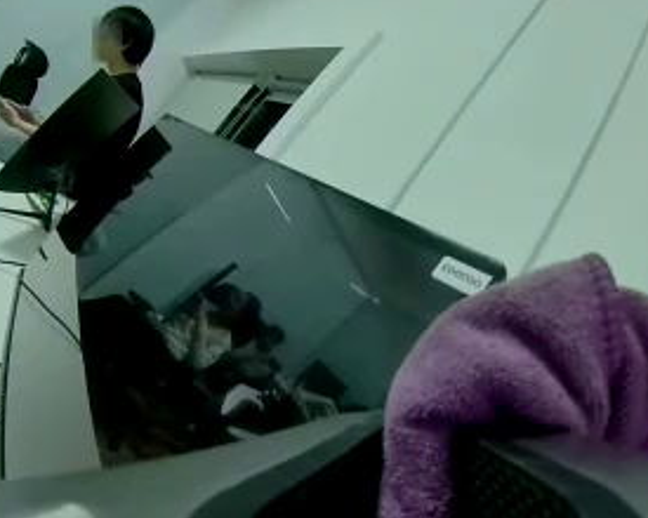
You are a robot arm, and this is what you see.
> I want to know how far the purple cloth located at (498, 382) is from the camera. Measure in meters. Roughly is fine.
0.08 meters
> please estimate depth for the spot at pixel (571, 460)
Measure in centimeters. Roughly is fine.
6 centimeters
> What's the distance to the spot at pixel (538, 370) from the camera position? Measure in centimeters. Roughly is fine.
8 centimeters
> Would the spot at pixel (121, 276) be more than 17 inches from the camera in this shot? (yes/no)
no
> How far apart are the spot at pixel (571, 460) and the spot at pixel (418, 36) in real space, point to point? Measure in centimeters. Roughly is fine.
117 centimeters
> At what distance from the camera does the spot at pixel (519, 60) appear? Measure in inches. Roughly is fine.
26 inches
